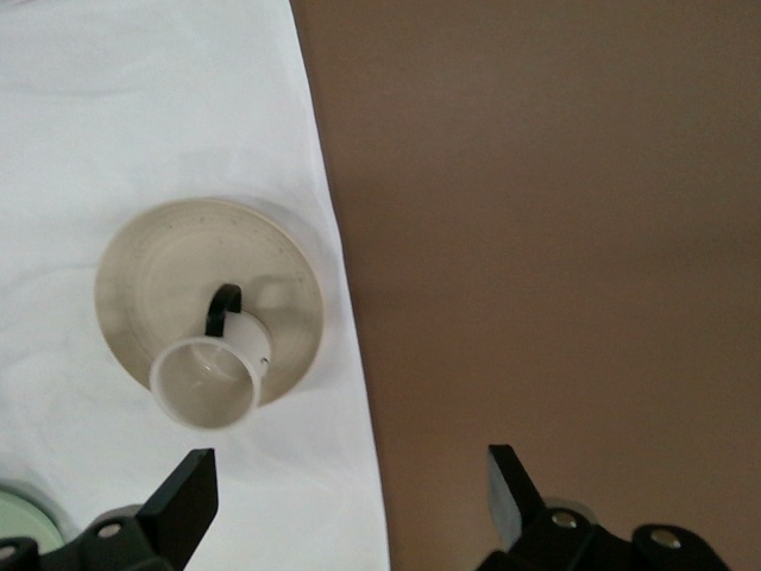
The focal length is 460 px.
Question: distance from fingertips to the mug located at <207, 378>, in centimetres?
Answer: About 36.1 cm

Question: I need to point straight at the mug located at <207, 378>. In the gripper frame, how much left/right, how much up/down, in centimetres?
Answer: Left: 17.0 cm; down: 7.2 cm

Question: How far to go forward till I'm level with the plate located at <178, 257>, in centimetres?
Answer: About 30.7 cm

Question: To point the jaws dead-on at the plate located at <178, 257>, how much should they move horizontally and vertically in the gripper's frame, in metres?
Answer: Left: 0.192 m; up: 0.055 m

